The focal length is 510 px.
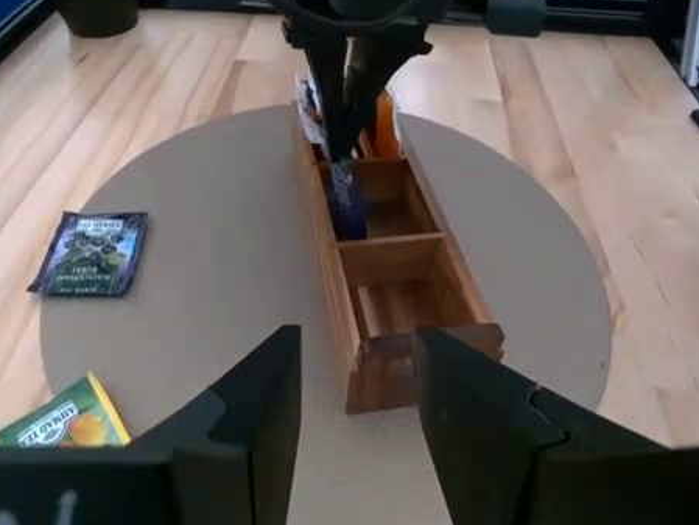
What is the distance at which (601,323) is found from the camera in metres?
0.333

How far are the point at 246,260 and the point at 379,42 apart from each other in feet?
0.557

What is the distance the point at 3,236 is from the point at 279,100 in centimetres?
26.6

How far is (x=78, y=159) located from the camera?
0.410 m

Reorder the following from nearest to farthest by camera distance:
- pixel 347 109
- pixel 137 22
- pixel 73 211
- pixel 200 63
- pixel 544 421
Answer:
pixel 544 421 < pixel 347 109 < pixel 73 211 < pixel 200 63 < pixel 137 22

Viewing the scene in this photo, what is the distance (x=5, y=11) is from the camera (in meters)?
2.096

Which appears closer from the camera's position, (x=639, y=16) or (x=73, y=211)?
(x=73, y=211)

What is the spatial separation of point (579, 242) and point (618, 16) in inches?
15.12

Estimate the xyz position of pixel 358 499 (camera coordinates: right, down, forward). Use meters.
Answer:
(0.004, 0.117, 0.249)

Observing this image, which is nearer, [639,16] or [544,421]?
[544,421]

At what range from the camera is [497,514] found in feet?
0.232

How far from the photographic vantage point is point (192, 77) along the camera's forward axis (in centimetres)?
50.6

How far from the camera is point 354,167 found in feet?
1.159

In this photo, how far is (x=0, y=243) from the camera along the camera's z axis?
0.343m

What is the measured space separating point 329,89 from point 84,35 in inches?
17.23

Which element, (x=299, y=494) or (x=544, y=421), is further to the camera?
(x=299, y=494)

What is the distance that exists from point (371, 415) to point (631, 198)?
0.943 feet

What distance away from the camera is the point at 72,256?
13.02 inches

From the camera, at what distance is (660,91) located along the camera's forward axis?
535 millimetres

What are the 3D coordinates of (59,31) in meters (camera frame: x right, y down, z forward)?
(-0.335, -0.267, 0.555)

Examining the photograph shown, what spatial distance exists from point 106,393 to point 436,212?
0.223 meters

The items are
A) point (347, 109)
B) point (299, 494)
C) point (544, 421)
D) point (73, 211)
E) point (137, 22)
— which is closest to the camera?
point (544, 421)

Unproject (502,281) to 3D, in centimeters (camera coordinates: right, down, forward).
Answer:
(10.3, 1.3, 35.0)
